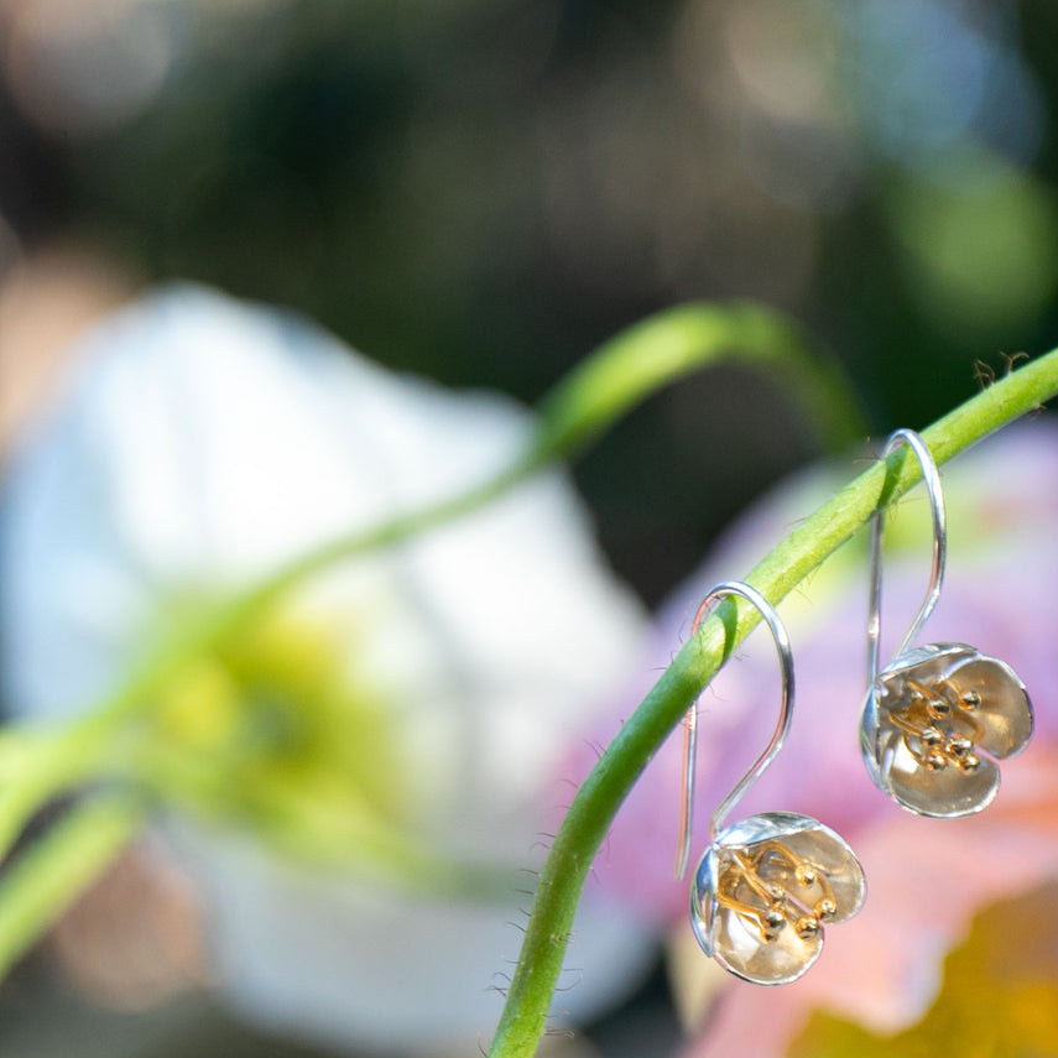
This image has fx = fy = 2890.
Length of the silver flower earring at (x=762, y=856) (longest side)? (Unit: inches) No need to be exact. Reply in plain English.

Best guess, 1 in.

